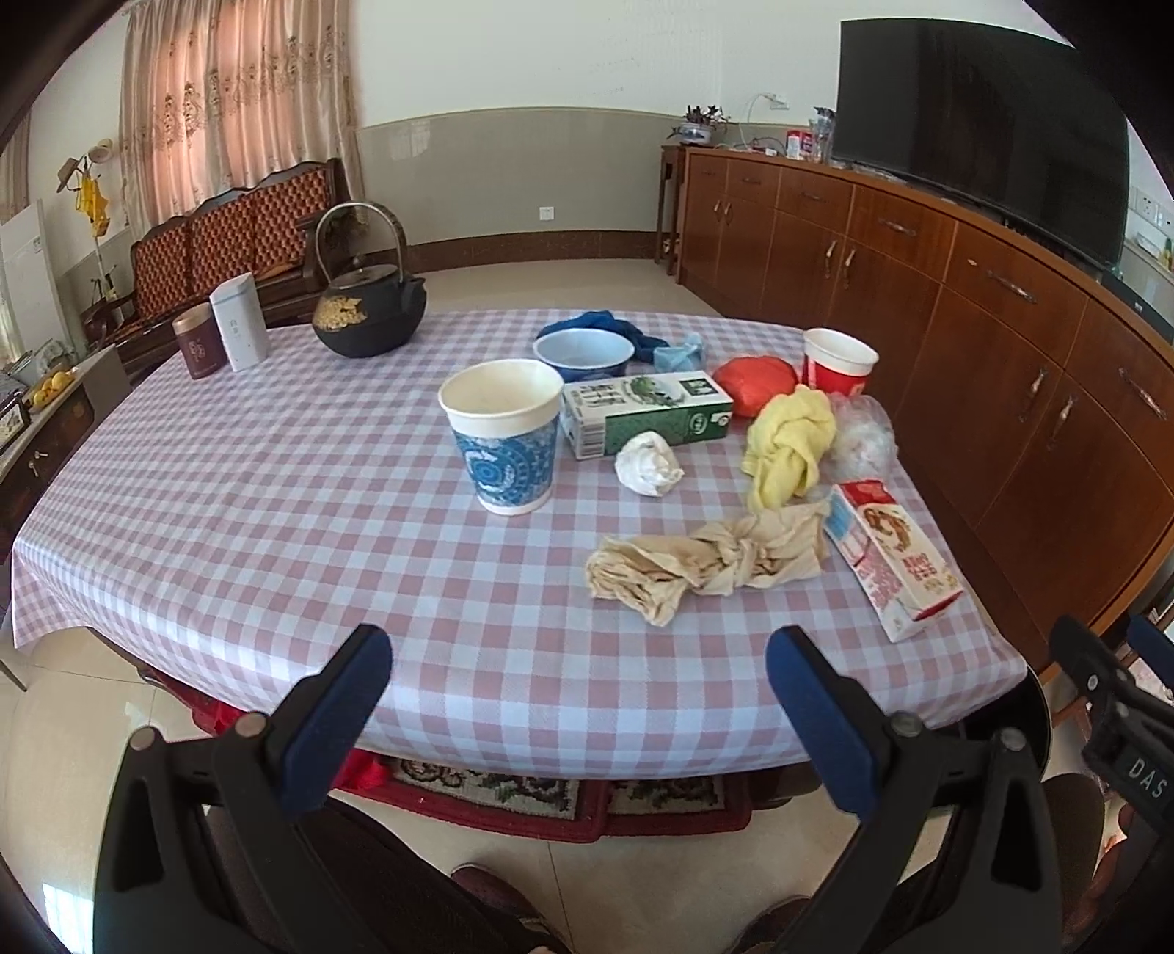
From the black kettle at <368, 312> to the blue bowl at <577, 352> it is twenty-four centimetres.
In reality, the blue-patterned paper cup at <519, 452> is six centimetres wide.
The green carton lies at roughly thirty-three centimetres from the camera.
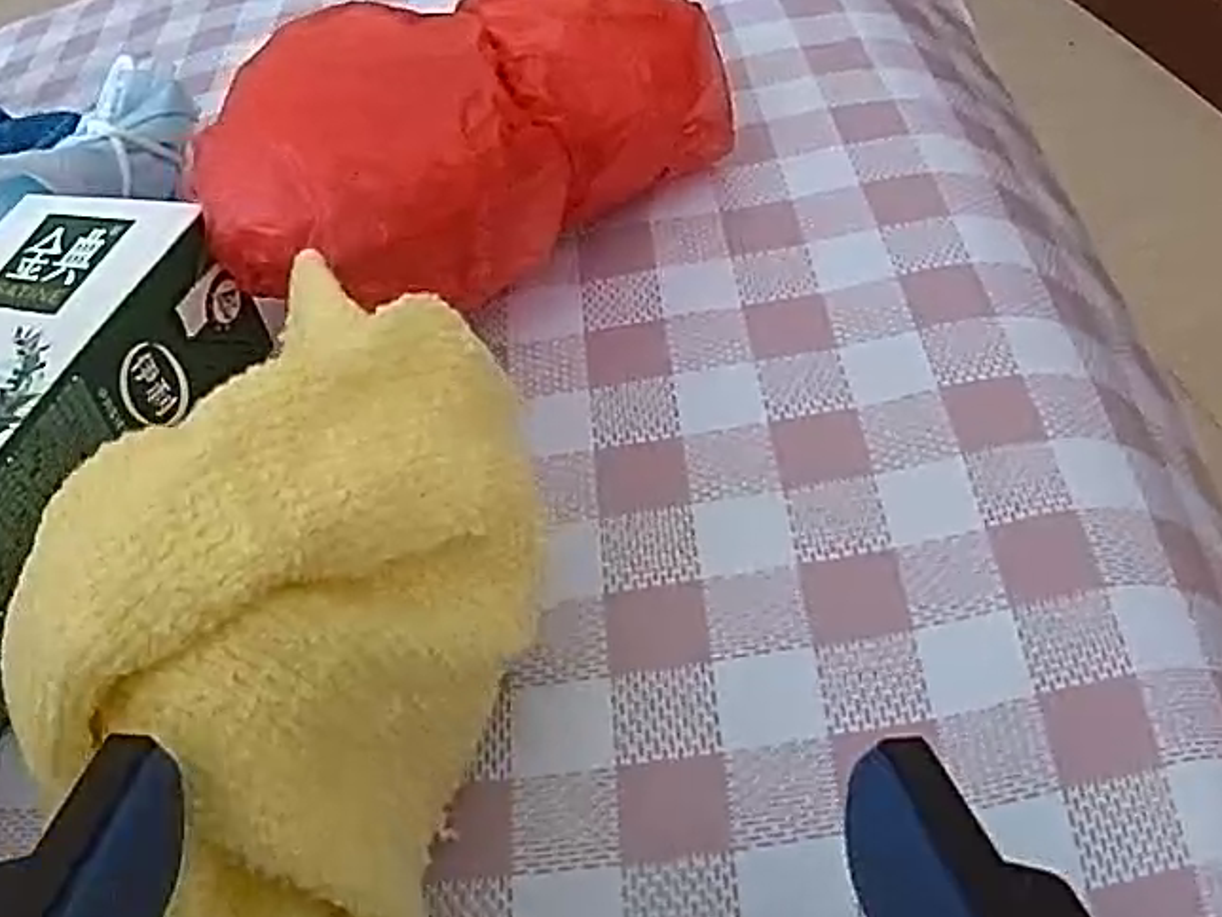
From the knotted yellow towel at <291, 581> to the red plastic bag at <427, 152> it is nine centimetres.
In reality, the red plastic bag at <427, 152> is five centimetres wide.
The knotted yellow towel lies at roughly thirteen centimetres from the camera.
